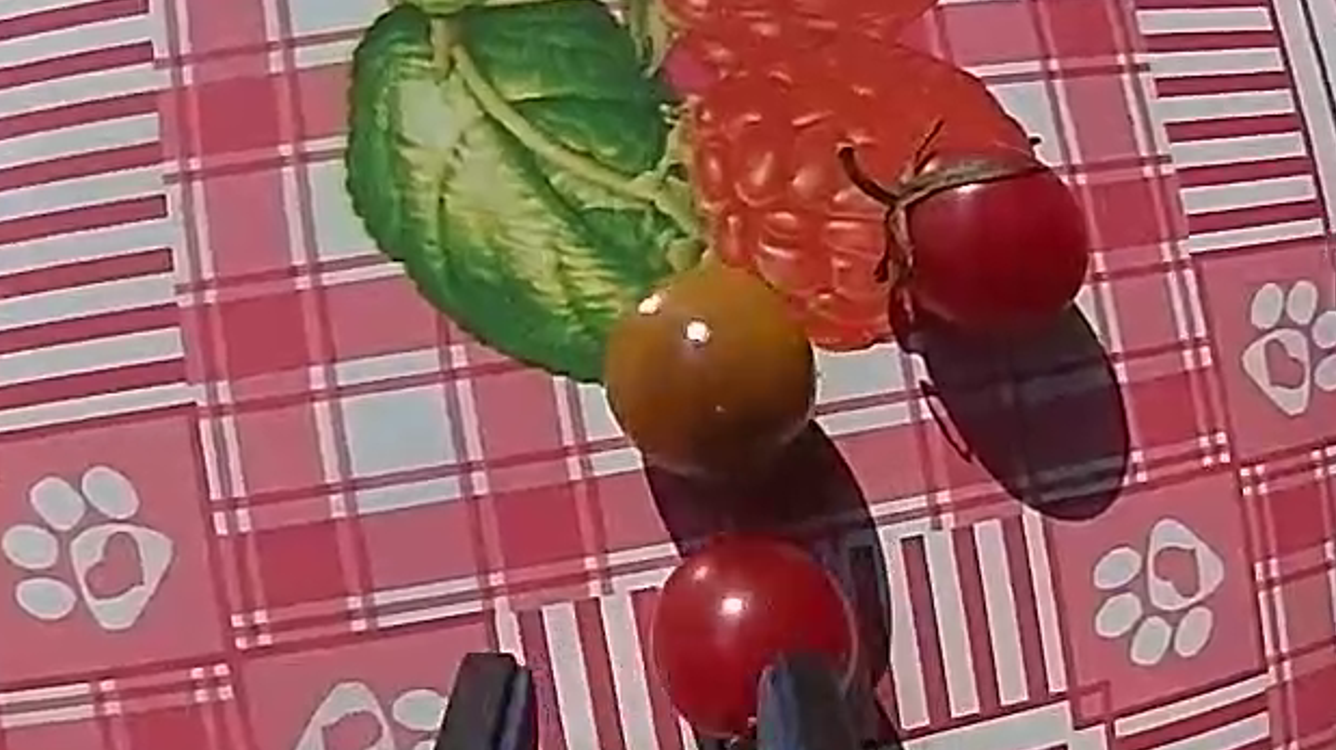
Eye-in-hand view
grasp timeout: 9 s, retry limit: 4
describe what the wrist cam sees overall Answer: Three small round tomatoes sit on a pink and white checked cloth printed with paw prints, a leaf and a berry. Two are red, one of them with a stem, and the other is brownish. Strong light casts dark shadows, and two dark gripper fingertips show at the bottom edge.
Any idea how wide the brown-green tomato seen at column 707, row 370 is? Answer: 0.022 meters
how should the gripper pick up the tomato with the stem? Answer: Gently, around its sides, avoiding the stem
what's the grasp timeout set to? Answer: 9 s
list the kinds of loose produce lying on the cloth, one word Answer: Tomatoes
